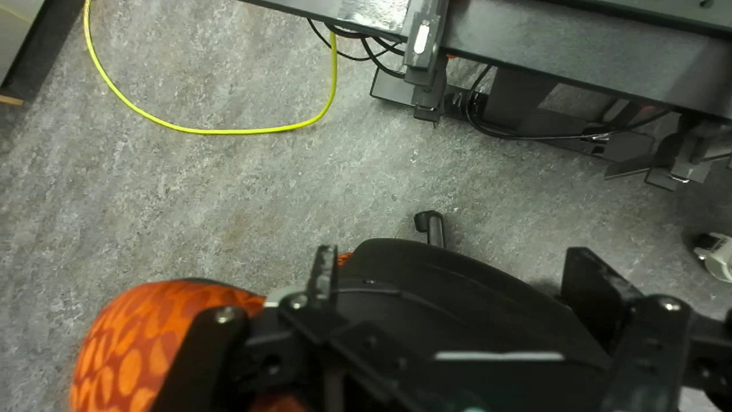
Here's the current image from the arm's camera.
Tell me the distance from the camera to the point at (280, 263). Depth: 1110 mm.
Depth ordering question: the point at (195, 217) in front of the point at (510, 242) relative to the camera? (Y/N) N
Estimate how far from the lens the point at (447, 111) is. About 952 mm from the camera.
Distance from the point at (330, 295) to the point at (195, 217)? Straight line: 1147 mm.
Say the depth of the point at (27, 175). Somewhere near 1312 mm.
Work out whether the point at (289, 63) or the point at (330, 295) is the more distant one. The point at (289, 63) is farther.
